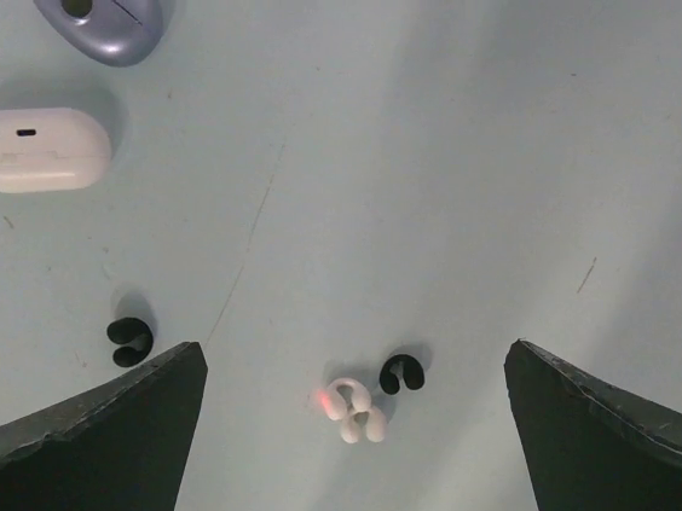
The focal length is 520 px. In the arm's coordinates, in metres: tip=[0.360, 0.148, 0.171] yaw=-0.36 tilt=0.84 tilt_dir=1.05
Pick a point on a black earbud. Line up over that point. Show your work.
Black earbud: pixel (403, 369)
Where the gripper would land: (309, 307)
Error right in the picture ≈ 0.055 m
Error up in the picture ≈ -0.038 m
Picture right, in the arm's axes = (cos(yaw), sin(yaw)) = (cos(-0.36), sin(-0.36)) = (0.936, -0.352)
Picture up, in the arm's axes = (-sin(yaw), cos(yaw)) = (0.352, 0.936)
Move = error right * picture right + error up * picture up = 0.055 * (0.936, -0.352) + (-0.038) * (0.352, 0.936) = (0.038, -0.055) m
Target = tip + move = (0.360, 0.148) + (0.038, -0.055) = (0.398, 0.093) m
Length of the move = sqrt(0.038^2 + (-0.055)^2) = 0.067 m
Lined up to begin with (within 0.02 m)? 0.067 >= 0.02, so no
